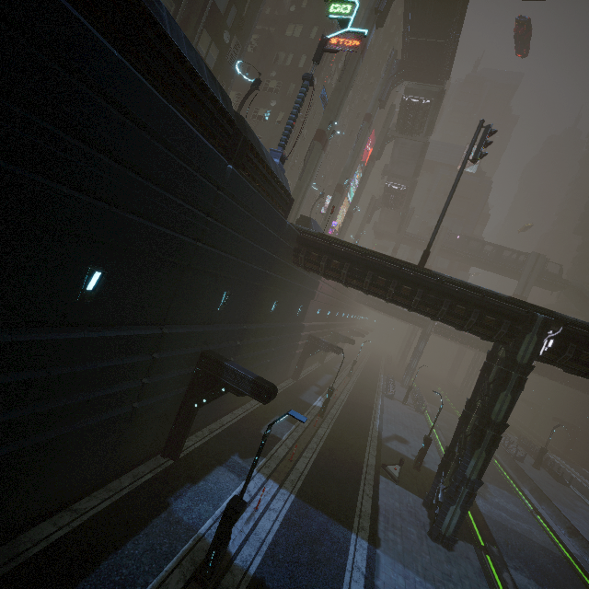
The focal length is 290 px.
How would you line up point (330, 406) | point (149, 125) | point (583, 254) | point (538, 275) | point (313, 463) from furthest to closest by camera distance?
point (583, 254) → point (538, 275) → point (330, 406) → point (313, 463) → point (149, 125)

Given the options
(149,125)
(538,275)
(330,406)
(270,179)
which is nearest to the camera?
(149,125)

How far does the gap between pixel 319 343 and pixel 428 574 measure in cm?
1847

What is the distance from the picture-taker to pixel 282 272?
680 inches

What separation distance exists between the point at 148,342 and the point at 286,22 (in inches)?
1422

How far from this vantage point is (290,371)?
29.4 m

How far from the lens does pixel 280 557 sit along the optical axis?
10.3m

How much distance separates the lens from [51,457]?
26.6 feet

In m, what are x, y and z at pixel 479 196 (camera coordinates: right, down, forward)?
(43.25, -22.86, 68.69)

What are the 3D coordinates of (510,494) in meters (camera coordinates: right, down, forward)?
(19.14, 17.76, 26.12)

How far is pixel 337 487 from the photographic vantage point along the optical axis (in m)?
15.5

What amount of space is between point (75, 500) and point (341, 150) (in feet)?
172

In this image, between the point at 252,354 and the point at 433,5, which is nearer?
the point at 252,354

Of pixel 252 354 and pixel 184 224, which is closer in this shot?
pixel 184 224

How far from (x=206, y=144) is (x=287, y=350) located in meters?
18.6

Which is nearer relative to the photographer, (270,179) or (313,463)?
(270,179)

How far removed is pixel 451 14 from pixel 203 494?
42.3 m

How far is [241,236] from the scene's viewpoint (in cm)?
1208

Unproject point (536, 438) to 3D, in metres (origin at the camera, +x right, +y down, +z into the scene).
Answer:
(41.40, 24.68, 50.47)

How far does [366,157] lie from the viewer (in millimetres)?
61844

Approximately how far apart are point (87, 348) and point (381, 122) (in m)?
71.1

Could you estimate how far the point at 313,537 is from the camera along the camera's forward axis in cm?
1168

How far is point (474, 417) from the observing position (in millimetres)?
16547
